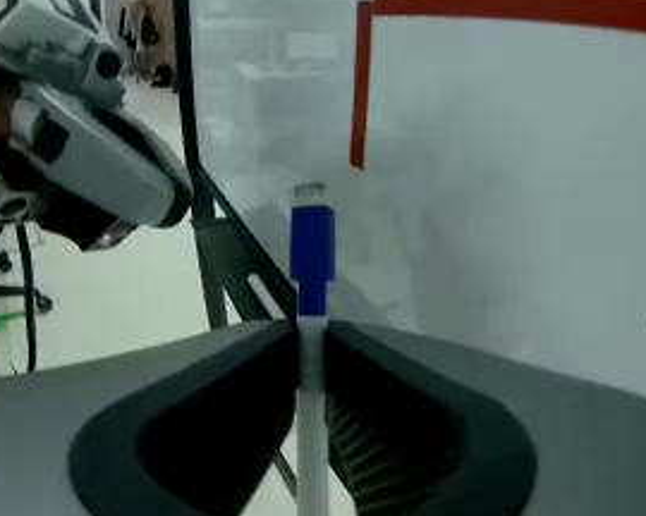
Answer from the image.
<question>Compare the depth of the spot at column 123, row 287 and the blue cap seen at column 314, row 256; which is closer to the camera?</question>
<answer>the blue cap seen at column 314, row 256</answer>
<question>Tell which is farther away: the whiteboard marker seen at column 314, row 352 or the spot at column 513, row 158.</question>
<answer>the whiteboard marker seen at column 314, row 352</answer>
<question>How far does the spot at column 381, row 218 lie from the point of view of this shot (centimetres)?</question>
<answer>about 17.3 cm</answer>
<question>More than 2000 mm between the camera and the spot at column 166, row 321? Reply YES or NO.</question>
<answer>NO</answer>
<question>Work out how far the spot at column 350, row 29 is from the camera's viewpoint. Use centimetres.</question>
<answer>about 14.2 cm</answer>
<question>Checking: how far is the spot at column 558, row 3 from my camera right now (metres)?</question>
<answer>about 0.070 m</answer>
